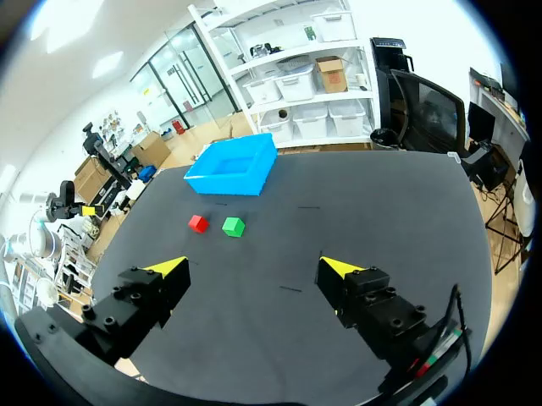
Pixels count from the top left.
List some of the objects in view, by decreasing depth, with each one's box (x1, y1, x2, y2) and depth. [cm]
- cardboard box: [131, 131, 171, 168], 293.5 cm
- white plastic storage box: [260, 108, 293, 145], 154.0 cm
- white plastic storage box: [293, 102, 328, 139], 135.7 cm
- white plastic storage box: [243, 76, 281, 104], 130.7 cm
- white plastic storage box: [329, 100, 371, 137], 121.4 cm
- white metal shelf: [249, 90, 373, 114], 114.6 cm
- black trash can: [370, 129, 399, 151], 112.1 cm
- white plastic storage box: [273, 64, 316, 102], 109.0 cm
- cardboard box: [316, 56, 347, 93], 93.2 cm
- blue plastic bin: [184, 133, 278, 195], 53.1 cm
- red cube: [188, 215, 209, 233], 39.1 cm
- green cube: [222, 217, 245, 238], 34.4 cm

